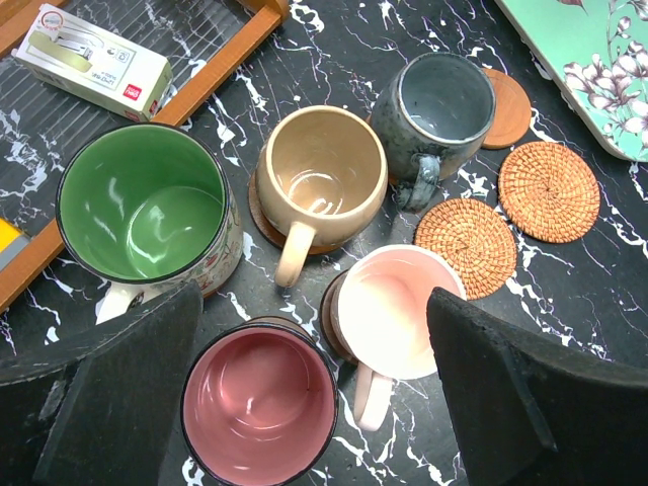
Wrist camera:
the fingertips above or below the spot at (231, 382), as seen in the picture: above
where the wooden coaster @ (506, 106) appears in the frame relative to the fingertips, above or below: above
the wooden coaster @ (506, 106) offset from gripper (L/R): 20 centimetres right
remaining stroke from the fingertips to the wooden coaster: 29 centimetres
